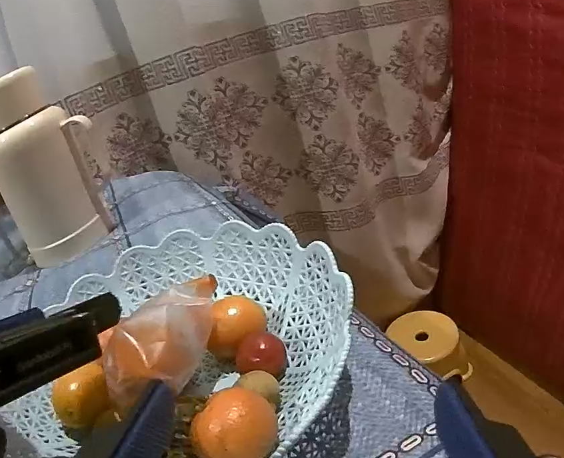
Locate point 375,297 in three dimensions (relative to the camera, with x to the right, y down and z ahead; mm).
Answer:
(236, 171, 1005)

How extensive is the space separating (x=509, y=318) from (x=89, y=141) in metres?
0.99

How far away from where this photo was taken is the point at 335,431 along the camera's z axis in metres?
0.18

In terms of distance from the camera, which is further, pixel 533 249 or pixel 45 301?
pixel 533 249

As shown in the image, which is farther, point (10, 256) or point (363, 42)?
point (363, 42)

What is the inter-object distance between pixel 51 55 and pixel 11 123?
0.25 meters

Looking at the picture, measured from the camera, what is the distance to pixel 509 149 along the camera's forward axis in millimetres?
822

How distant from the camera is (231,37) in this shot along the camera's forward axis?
71.5 centimetres

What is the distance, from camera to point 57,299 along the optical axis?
0.37 m

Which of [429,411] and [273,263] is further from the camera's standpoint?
[273,263]

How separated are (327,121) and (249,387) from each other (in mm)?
667

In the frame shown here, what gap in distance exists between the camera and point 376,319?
1.04m

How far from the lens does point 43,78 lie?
1.863ft

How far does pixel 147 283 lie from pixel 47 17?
0.56 metres

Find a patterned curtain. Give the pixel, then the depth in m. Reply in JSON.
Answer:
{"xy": [239, 42], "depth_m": 0.722}

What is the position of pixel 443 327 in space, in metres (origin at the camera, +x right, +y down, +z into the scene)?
(0.425, 0.252, 1.000)

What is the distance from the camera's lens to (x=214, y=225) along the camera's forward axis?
0.43 m

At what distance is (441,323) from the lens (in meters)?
1.01

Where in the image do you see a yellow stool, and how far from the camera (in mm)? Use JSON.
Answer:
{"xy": [429, 339], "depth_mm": 982}

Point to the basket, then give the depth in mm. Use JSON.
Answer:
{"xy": [305, 269], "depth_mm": 242}
